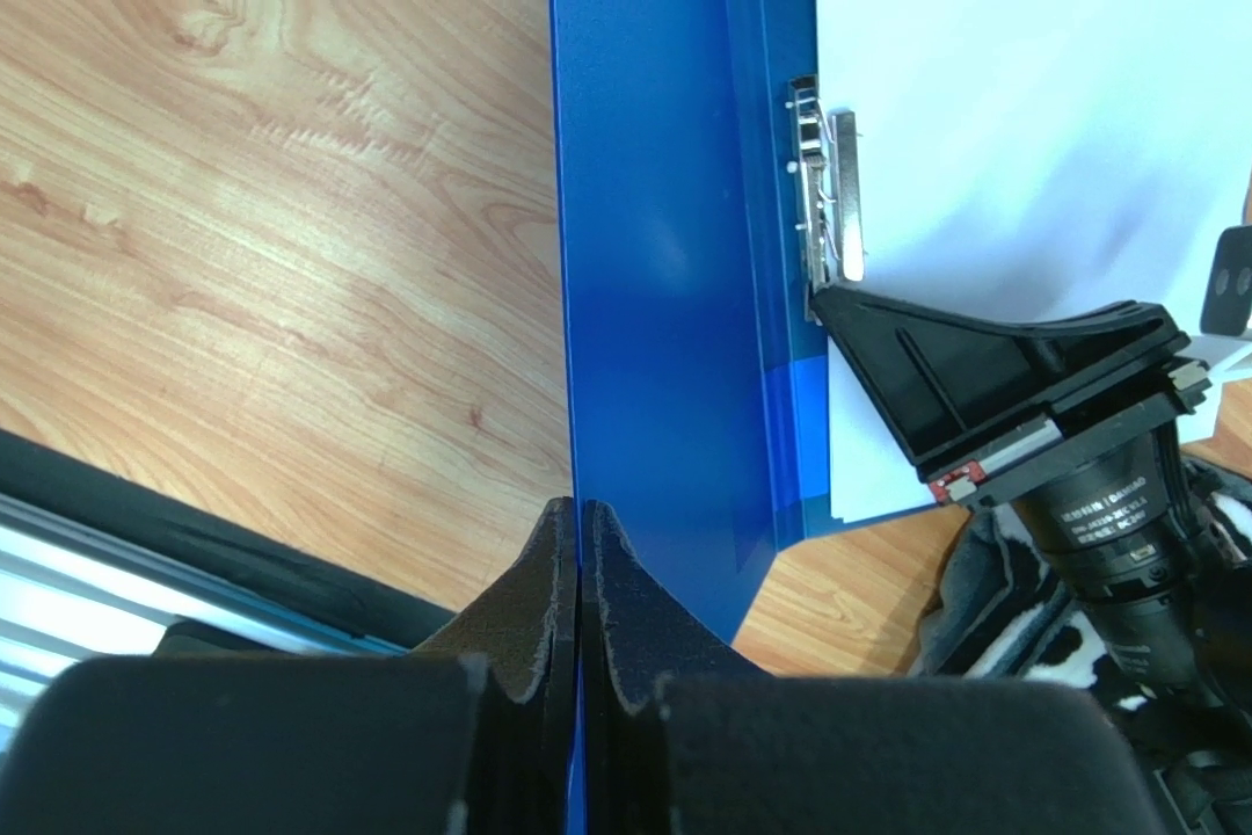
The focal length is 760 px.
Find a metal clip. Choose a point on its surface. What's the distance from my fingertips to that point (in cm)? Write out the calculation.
Where the fingertips would meet: pixel (580, 521), depth ≈ 14.9 cm
Metal clip: pixel (823, 166), depth ≈ 30.9 cm
Forward = object depth − fingertip depth = 30.9 − 14.9 = 16.0 cm
Right of the fingertips ≈ 9.9 cm
Down from the fingertips ≈ -12.5 cm
Straight-line distance = √(forward² + right² + down²) = √(16.0² + 9.9² + (-12.5)²) = 22.6 cm
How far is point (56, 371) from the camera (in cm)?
28.1
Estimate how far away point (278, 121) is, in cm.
26.8
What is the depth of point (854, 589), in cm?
39.2
